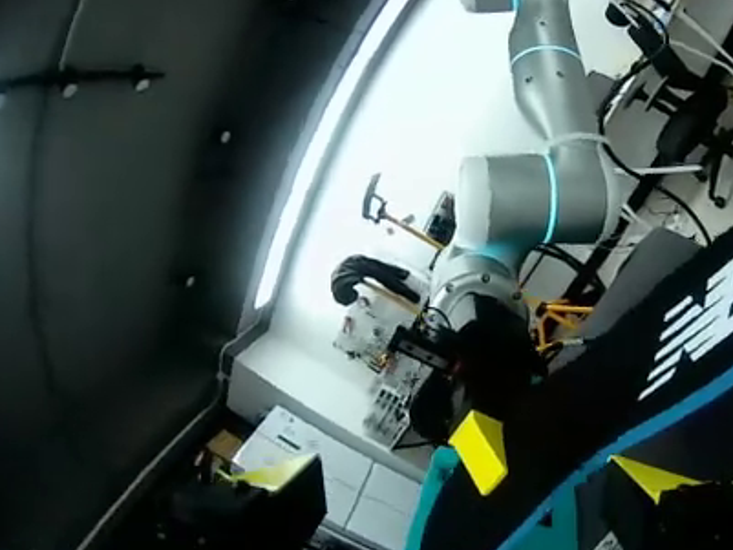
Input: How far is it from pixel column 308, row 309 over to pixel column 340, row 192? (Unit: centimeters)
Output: Around 130.8 cm.
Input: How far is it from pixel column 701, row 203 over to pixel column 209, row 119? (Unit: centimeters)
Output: Around 376.1 cm.
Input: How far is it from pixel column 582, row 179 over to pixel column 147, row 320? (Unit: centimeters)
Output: Around 395.6 cm.
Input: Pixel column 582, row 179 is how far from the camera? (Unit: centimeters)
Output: Roughly 32.7 cm from the viewpoint.
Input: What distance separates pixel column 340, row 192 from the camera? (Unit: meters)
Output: Depth: 3.613 m.
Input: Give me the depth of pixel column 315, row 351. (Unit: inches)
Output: That's 167.9 in.
